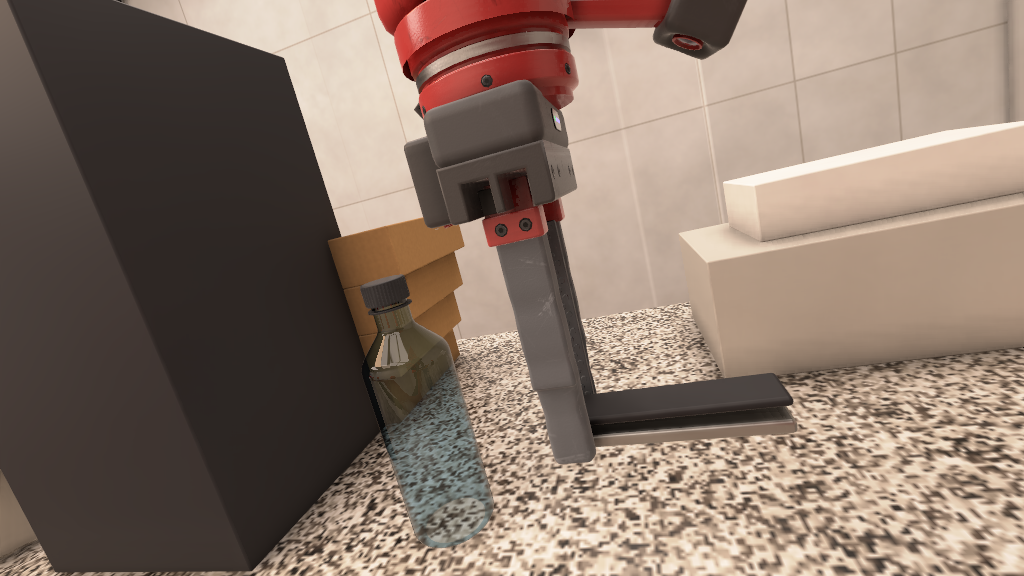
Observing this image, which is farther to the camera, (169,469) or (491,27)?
(169,469)

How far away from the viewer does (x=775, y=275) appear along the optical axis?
424 millimetres

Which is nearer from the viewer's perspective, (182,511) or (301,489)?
(182,511)

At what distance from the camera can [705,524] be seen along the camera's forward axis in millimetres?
291

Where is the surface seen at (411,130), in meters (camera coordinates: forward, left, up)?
(1.921, 0.437, 0.685)

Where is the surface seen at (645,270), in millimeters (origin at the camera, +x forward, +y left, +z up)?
(1842, -556, 73)

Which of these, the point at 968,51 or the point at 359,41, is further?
the point at 359,41

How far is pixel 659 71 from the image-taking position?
5.414 feet

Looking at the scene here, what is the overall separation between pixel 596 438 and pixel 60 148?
1.255 feet

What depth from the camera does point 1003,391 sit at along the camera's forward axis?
34.5 cm

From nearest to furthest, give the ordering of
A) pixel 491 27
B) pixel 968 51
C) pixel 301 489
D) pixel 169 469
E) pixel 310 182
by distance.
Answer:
pixel 491 27, pixel 169 469, pixel 301 489, pixel 310 182, pixel 968 51

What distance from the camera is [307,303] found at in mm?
466

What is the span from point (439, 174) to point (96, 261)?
30.9 centimetres

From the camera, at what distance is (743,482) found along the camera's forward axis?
0.319 metres

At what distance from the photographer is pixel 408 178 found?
1979 millimetres

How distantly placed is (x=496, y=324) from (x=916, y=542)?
1.837 m

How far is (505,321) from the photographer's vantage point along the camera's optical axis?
2044mm

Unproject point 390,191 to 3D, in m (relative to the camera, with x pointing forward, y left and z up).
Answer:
(2.014, 0.554, 0.440)

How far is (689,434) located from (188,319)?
0.362 meters

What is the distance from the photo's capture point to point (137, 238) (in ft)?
1.041

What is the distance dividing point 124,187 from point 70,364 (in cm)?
14.8

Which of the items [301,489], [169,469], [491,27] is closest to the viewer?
[491,27]

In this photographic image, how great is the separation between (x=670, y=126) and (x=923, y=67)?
803mm
